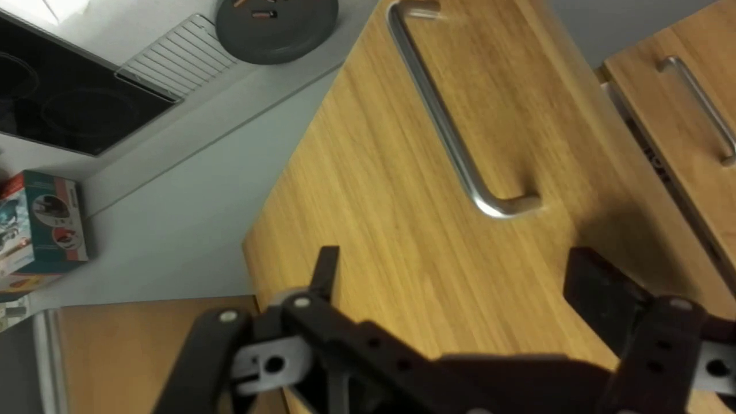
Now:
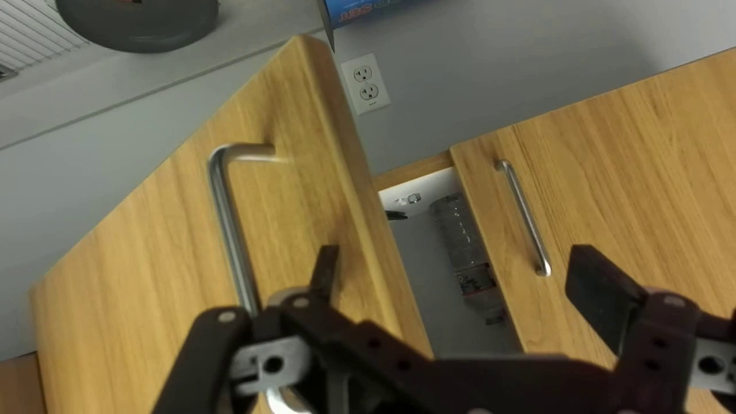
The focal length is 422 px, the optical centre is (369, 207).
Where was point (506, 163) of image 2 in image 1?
[674, 59]
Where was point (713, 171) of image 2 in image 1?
out of view
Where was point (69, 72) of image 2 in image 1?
[221, 92]
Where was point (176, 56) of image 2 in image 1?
[305, 61]
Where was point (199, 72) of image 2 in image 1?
[326, 71]
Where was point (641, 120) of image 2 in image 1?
out of view
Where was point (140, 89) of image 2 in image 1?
[278, 95]
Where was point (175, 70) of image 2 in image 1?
[305, 73]
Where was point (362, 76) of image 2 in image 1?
hidden
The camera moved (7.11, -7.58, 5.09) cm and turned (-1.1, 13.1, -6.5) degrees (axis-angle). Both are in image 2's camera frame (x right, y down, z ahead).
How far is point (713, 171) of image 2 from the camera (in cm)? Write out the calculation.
Same point in image 1: out of view, so can't triangulate
Depth by eye: about 37.5 cm
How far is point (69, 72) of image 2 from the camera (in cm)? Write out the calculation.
Same point in image 1: (221, 92)
Lens distortion: small
Without the rotation = (221, 92) rotated by (1.1, -13.1, 6.5) degrees = (117, 46)
Shift in x = 117 - 69 = 48 px
Pixels from centre = 117 - 369 = -252 px
Depth = (focal length * move right - pixels from centre * move ahead) / shift = (422 * 7.11 - (-252) * 5.09) / 48 = (3000.42 - (-1282.68)) / 48 = 4283.1 / 48 = 89.2 cm
